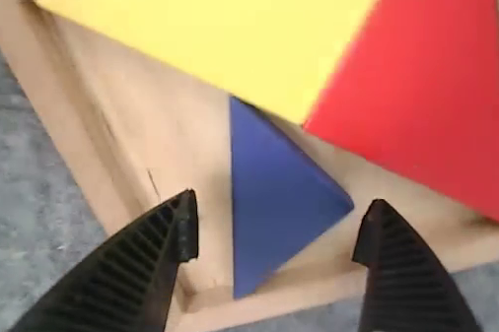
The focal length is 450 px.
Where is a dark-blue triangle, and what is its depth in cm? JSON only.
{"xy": [288, 202], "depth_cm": 13.4}
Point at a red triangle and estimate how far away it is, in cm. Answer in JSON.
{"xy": [413, 100], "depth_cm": 12.1}
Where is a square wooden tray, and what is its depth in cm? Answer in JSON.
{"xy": [137, 128], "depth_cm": 13.1}
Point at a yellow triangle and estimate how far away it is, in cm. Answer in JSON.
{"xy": [253, 3], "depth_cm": 10.8}
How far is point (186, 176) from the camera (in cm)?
13.8
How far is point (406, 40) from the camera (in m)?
0.114
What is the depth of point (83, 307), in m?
0.085
